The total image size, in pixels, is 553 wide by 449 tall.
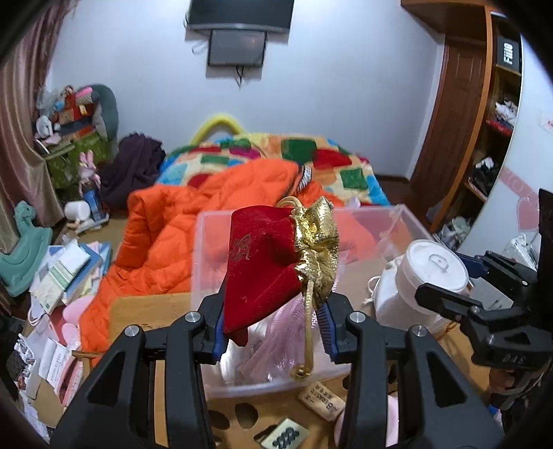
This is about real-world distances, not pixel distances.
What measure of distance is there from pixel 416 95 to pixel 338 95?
0.988m

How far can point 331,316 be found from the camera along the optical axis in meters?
0.078

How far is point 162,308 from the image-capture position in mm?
186

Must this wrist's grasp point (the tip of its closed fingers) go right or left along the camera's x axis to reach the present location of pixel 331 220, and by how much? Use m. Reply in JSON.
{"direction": "right", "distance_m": 0.025}

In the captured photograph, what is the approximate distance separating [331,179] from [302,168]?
340mm

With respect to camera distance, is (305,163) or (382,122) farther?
(382,122)

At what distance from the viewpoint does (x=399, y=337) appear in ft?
0.214

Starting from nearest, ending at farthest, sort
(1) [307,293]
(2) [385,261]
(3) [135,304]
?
(1) [307,293] < (3) [135,304] < (2) [385,261]

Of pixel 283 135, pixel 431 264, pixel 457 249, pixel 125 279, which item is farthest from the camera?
pixel 457 249

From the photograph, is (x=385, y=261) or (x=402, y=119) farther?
(x=402, y=119)

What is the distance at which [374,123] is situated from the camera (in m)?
1.751

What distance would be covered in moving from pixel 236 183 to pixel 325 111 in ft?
5.358

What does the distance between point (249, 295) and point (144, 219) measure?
0.334 m

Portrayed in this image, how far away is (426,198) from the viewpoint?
6.326ft

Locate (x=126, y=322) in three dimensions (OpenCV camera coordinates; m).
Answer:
(-0.157, 0.104, 0.163)

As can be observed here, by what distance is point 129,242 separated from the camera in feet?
1.038

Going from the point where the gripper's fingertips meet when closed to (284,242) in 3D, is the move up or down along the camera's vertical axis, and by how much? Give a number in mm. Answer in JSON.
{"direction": "up", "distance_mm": 27}

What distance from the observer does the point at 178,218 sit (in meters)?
0.315

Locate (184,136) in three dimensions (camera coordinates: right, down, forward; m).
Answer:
(-0.728, -0.682, 1.472)

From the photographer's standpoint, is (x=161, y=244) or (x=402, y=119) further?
(x=402, y=119)

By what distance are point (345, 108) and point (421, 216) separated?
124.6 cm

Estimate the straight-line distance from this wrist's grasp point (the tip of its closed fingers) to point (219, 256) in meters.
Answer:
0.122

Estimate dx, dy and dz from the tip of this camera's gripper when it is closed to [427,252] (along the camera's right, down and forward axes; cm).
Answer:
(12.2, -1.1, 0.9)

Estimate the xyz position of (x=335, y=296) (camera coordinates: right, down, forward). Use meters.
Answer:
(0.027, 0.034, 0.091)

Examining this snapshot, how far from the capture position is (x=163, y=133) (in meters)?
1.395

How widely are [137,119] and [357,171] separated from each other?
1598mm

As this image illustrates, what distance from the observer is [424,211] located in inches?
70.78
